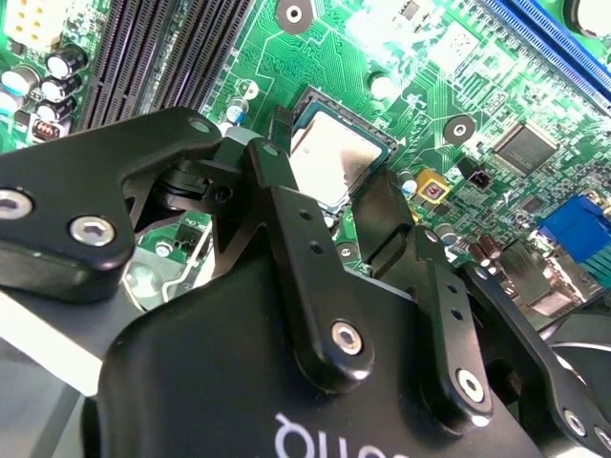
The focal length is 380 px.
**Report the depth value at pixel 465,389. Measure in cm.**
Pixel 465,389 sits about 7.2 centimeters away.

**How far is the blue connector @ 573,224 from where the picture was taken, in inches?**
It's about 6.4 inches away.

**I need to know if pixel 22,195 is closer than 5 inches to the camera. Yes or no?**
yes

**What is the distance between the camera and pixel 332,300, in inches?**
Its depth is about 2.9 inches.

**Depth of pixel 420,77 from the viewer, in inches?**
5.3 inches or so.

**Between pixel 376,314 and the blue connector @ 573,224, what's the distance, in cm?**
Around 12.7 centimeters, point to point.

